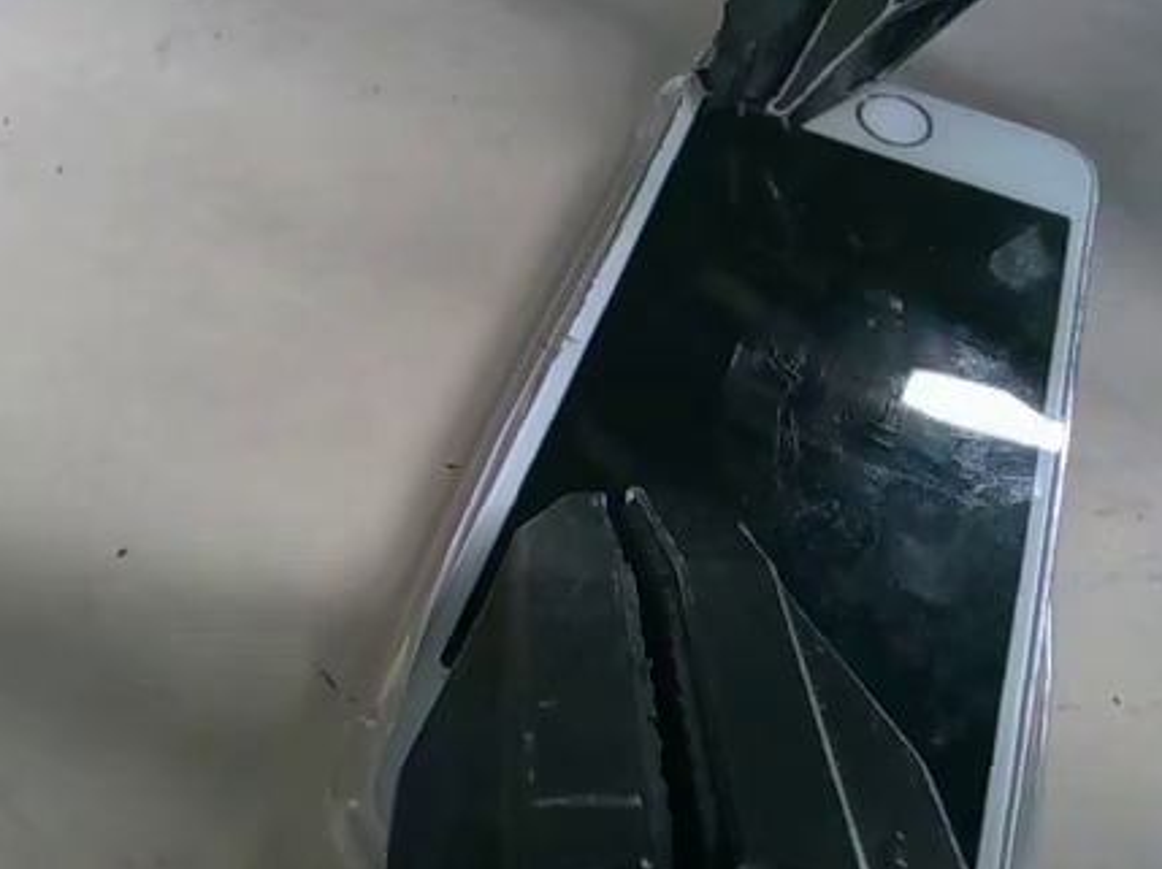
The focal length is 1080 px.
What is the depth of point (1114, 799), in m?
0.100
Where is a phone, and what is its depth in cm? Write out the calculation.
Position in the image: (816, 326)
Opposite edges: (494, 437), (1055, 530)
Size in pixels = sqrt((1055 - 494)**2 + (530 - 437)**2) = 569 px
True size ~ 6.4 cm
Distance = focal length * true size / size in pixels = 1080 * 6.4 / 569 = 12.1 cm
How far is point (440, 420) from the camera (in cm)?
11.6
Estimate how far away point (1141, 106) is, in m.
0.172
